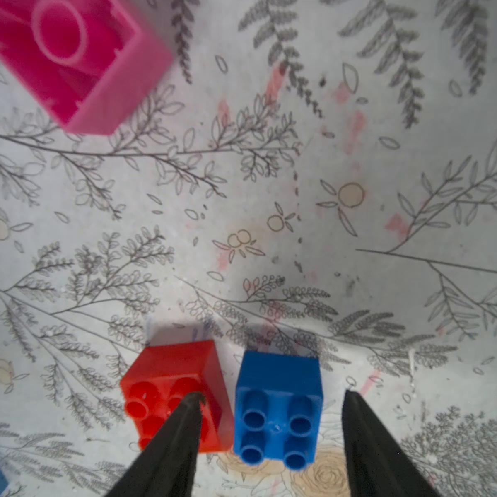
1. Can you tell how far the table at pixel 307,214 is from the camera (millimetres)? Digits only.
99
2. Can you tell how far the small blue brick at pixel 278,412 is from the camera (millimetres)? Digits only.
101
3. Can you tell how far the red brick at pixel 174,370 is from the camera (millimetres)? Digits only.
103
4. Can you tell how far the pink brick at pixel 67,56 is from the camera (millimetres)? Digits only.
71
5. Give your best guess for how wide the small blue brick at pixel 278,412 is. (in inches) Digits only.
1.2
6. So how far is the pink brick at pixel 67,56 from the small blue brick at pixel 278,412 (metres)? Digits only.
0.119
